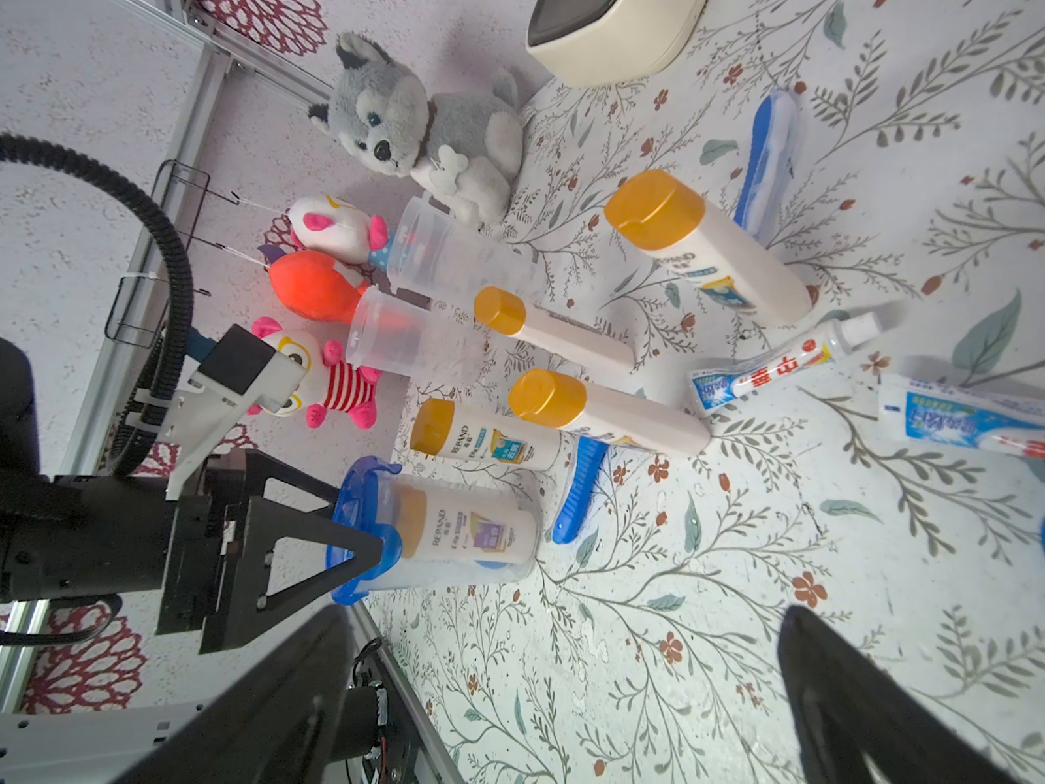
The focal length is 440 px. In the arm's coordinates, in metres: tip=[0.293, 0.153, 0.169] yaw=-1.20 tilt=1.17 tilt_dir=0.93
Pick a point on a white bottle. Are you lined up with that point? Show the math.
White bottle: pixel (467, 532)
Spot straight below the gripper: (861, 621)
Offset right in the picture ≈ -0.228 m
Offset up in the picture ≈ 0.049 m
Picture right, in the arm's axes = (cos(yaw), sin(yaw)) = (cos(-1.20), sin(-1.20)) = (0.362, -0.932)
Picture up, in the arm's axes = (-sin(yaw), cos(yaw)) = (0.932, 0.362)
Move = offset right · picture right + offset up · picture up = -0.228 · (0.362, -0.932) + 0.049 · (0.932, 0.362) = (-0.037, 0.230) m
Target = tip + move = (0.293, 0.153) + (-0.037, 0.230) = (0.256, 0.383) m
Distance to move = √((-0.037)² + 0.230²) = 0.233 m
Lined up (within 0.02 m)? 0.233 ≥ 0.02, so no
